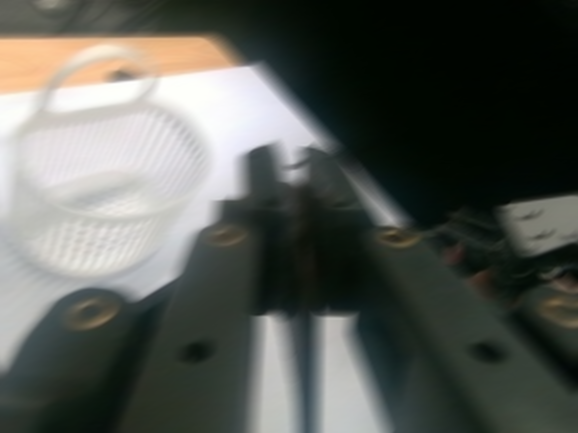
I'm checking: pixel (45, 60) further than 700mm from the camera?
no
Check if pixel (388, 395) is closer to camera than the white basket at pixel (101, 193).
yes
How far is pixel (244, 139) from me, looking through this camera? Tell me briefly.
Approximately 519mm.
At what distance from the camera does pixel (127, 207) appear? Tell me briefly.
Close to 346mm.
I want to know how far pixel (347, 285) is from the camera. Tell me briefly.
92mm from the camera.
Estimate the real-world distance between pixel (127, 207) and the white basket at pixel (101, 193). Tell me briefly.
About 24mm, straight-line.
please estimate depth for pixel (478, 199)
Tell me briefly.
Around 1228mm.
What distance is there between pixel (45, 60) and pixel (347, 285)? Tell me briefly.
About 478mm, straight-line.
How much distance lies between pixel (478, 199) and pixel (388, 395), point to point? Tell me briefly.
Close to 1283mm.
